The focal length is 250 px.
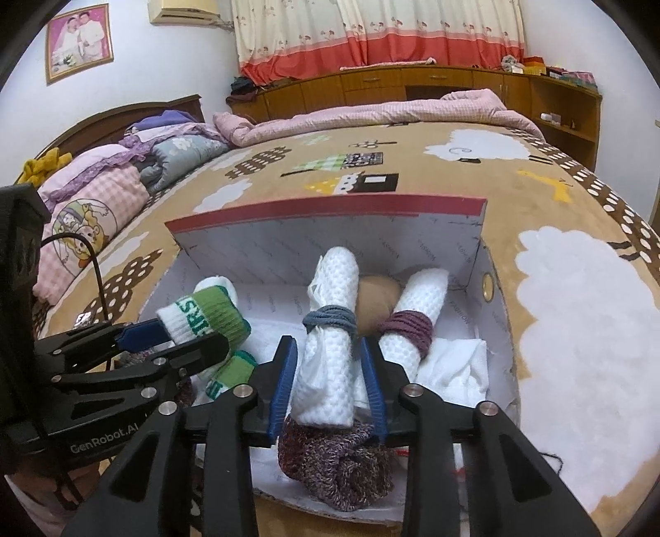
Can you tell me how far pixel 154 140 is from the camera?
81.4 centimetres

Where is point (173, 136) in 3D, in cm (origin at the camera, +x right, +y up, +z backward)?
(-73.9, 65.9, -88.7)

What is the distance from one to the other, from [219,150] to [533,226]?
1314 millimetres

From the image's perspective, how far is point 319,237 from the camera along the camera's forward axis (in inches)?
7.26

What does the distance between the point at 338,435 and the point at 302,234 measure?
13.8 centimetres

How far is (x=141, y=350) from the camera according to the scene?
0.450 ft

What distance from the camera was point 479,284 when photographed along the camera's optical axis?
0.152 metres

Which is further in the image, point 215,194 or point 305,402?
point 215,194

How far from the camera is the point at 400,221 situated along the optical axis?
0.501 ft

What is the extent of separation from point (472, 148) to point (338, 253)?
54.0 cm

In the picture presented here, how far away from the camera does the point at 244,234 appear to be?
0.201 m

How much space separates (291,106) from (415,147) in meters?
2.005

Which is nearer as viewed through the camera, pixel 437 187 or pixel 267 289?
pixel 267 289

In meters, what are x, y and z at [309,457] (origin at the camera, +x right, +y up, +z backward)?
(-0.010, -0.083, -0.095)

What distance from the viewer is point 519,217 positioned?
251 millimetres

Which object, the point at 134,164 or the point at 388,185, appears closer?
the point at 388,185

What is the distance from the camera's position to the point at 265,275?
0.788ft
